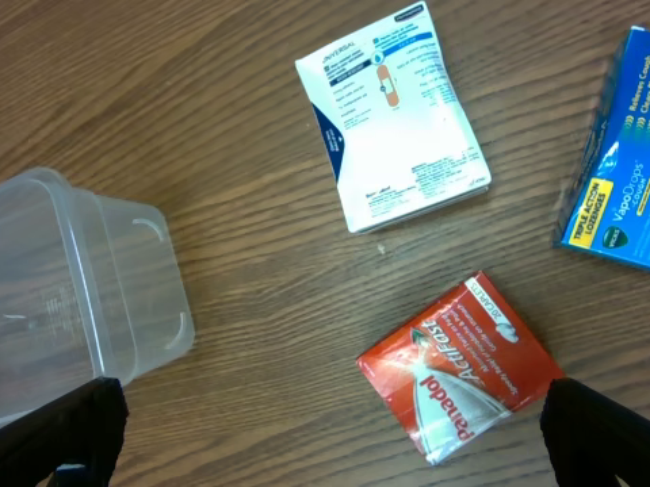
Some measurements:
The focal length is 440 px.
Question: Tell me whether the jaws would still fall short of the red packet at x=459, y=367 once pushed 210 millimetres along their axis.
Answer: no

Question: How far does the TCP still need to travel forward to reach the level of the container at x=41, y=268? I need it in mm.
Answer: Approximately 242 millimetres.

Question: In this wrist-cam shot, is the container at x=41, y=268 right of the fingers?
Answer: no

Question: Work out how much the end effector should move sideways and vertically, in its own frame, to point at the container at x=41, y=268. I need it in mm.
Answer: Aligning the claw with the container at x=41, y=268 in the tool frame takes 237 millimetres to the left and 98 millimetres down.

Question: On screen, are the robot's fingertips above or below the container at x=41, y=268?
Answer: The robot's fingertips appear below the container at x=41, y=268 in the shot.

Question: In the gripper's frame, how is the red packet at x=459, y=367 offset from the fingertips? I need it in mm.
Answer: Move the gripper 70 millimetres to the right, 87 millimetres down and 113 millimetres forward.

